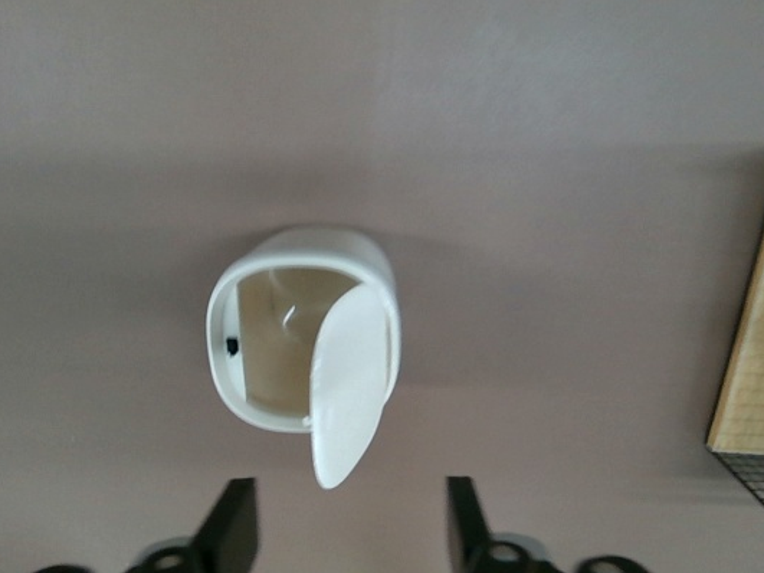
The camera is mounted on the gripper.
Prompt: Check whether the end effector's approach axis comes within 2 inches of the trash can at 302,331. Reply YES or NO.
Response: NO

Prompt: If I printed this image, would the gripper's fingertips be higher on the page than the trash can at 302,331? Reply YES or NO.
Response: NO

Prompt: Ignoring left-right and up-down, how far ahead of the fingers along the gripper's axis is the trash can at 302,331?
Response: 13 inches

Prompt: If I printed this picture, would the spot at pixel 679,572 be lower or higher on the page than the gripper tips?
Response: lower

